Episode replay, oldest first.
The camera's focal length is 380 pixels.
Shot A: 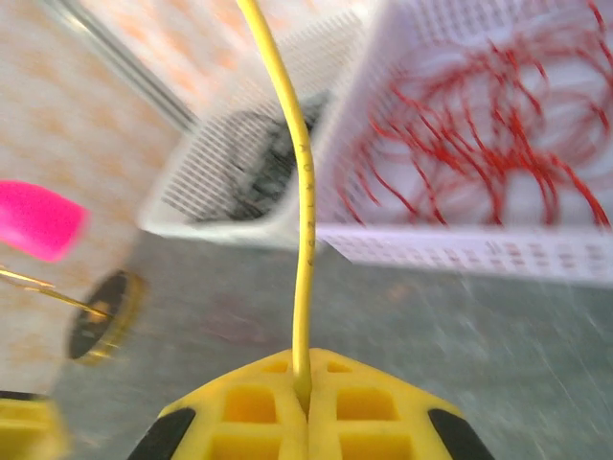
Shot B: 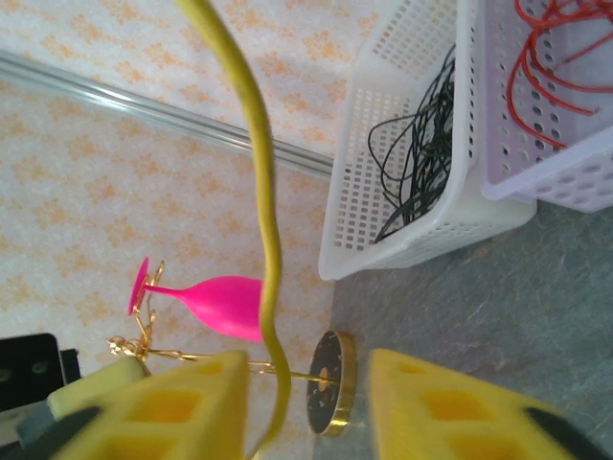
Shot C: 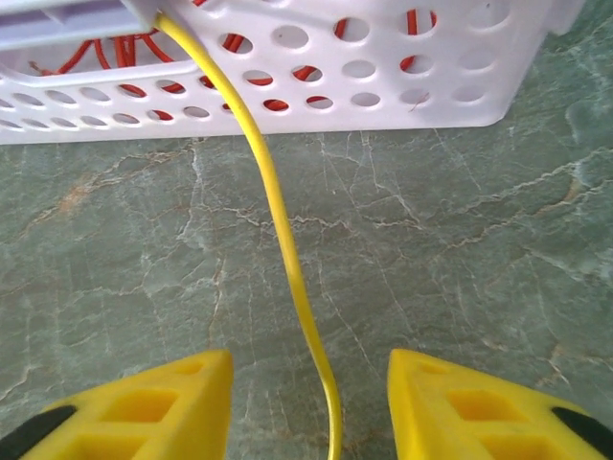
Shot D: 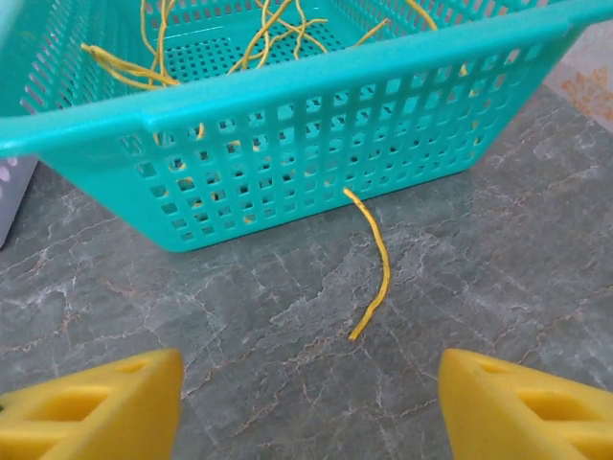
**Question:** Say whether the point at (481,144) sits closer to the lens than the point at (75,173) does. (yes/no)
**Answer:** No

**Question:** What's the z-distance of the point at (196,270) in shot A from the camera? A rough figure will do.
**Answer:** 53cm

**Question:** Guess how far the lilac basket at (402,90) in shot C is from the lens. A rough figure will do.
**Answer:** 11cm

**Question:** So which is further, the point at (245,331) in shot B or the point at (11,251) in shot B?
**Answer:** The point at (11,251) in shot B

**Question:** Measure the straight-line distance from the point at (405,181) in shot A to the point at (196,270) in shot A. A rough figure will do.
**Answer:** 32cm

